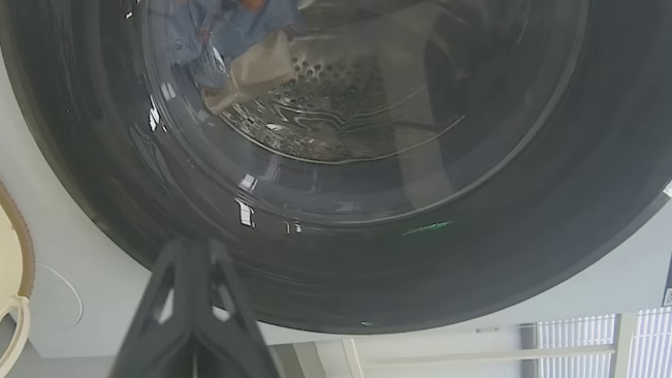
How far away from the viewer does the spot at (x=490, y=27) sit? 35.9 centimetres
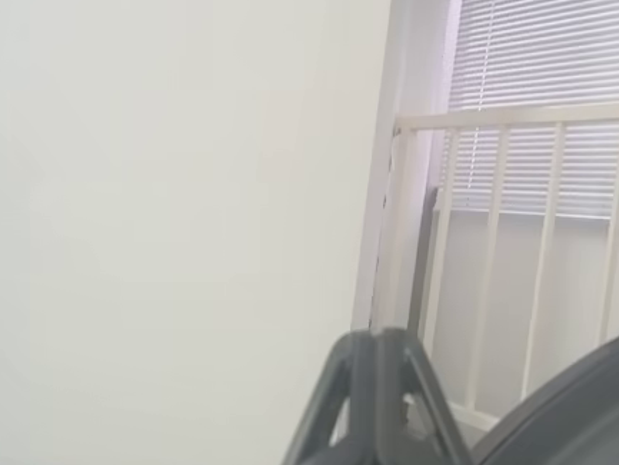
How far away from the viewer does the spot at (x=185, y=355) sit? 152.0 centimetres
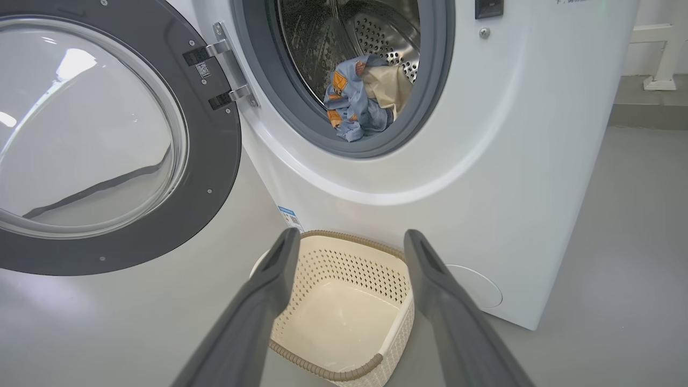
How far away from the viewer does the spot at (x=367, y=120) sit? 41.2 centimetres
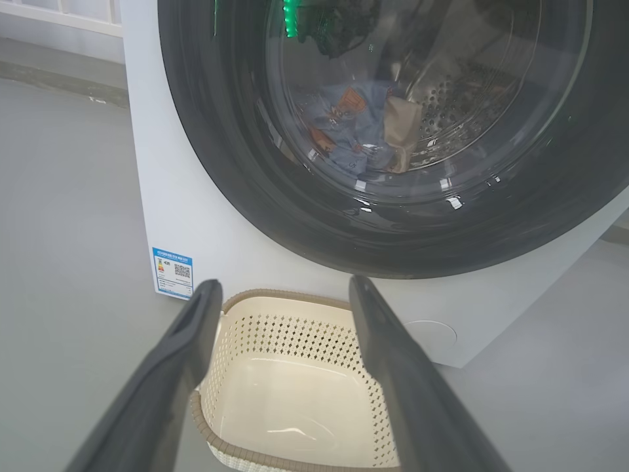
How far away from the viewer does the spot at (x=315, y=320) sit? 49.3 centimetres
